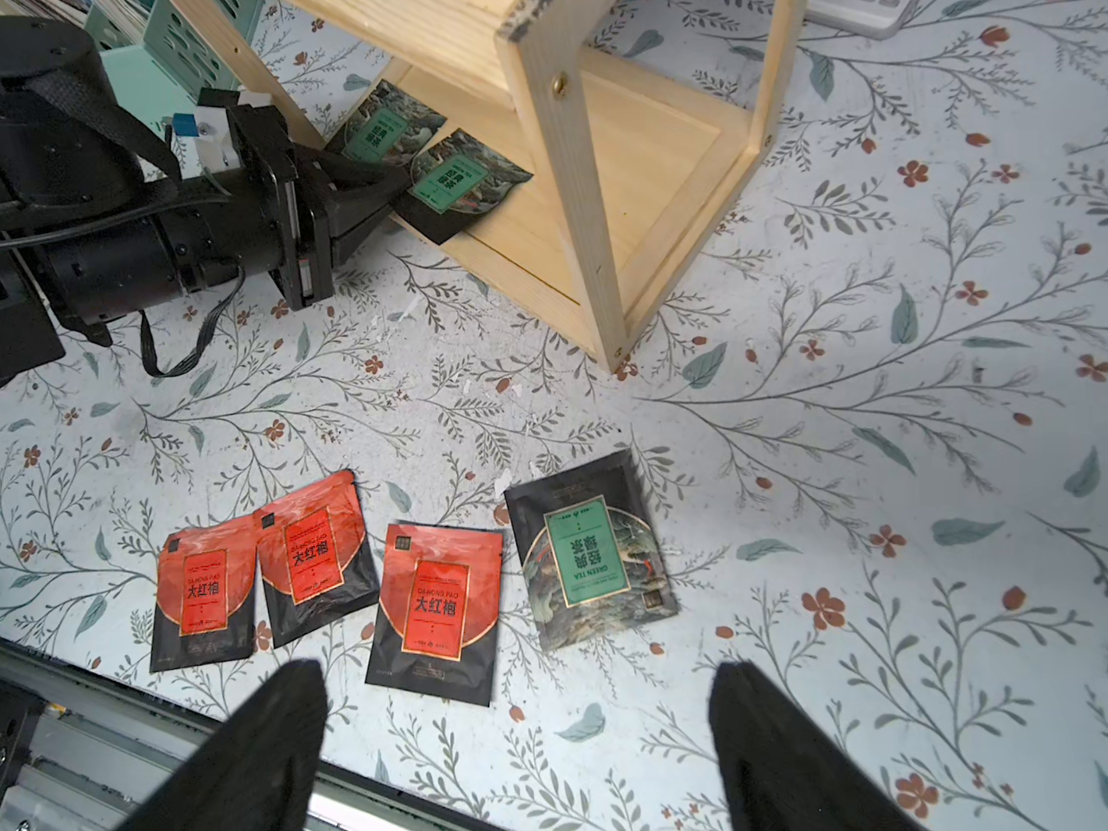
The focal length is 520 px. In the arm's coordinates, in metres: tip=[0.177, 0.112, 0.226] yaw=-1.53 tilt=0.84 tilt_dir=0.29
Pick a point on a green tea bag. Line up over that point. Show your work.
Green tea bag: at (460, 183)
Spot straight below the gripper: (628, 625)
Offset right in the picture ≈ -0.102 m
Offset up in the picture ≈ 0.274 m
Picture right, in the arm's axes = (cos(yaw), sin(yaw)) = (cos(-1.53), sin(-1.53)) = (0.041, -0.999)
Picture up, in the arm's axes = (-sin(yaw), cos(yaw)) = (0.999, 0.041)
Move = offset right × picture right + offset up × picture up = -0.102 × (0.041, -0.999) + 0.274 × (0.999, 0.041) = (0.270, 0.113) m
New position = tip + move = (0.177, 0.112) + (0.270, 0.113) = (0.447, 0.225) m
Distance to move = √(0.270² + 0.113²) = 0.293 m
Lined up before moving (within 0.02 m)? 0.293 ≥ 0.02, so no
